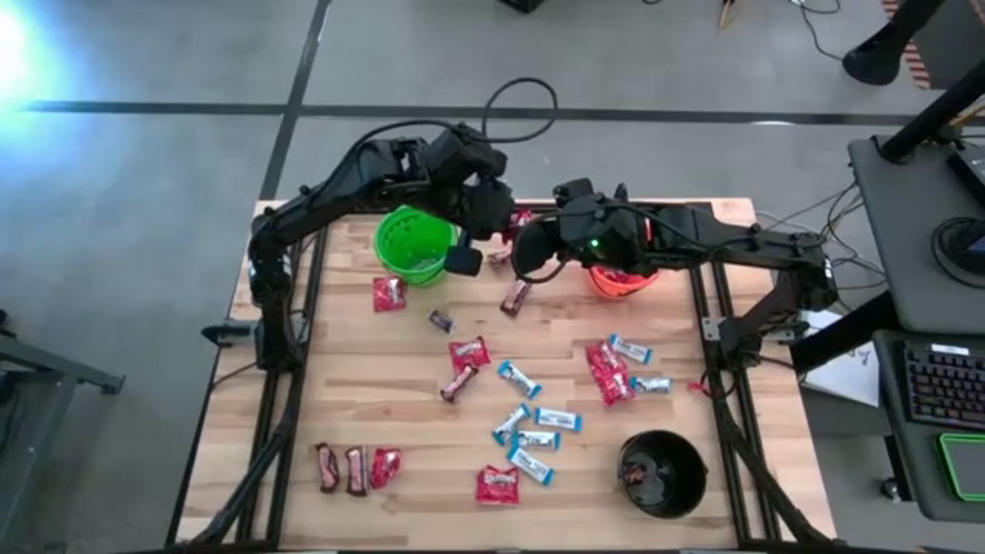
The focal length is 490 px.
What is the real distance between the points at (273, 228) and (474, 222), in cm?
26.1
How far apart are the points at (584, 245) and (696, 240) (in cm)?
13.9
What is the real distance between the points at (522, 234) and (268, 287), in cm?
36.7
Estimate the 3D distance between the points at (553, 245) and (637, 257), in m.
0.114
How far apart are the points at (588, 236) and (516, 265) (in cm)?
12.4
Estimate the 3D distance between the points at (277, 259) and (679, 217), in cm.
52.1
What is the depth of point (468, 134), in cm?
60.4
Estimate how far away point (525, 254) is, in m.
0.626
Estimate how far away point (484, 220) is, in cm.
65.5
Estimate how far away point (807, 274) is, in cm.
62.2
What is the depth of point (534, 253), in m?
0.627
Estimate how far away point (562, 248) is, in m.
0.665
